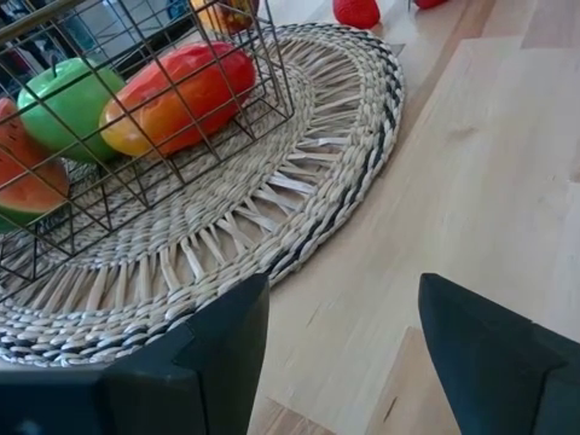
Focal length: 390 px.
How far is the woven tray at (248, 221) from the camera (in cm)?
23.7
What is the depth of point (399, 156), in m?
0.221
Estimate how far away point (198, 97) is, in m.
0.266
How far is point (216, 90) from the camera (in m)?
0.269
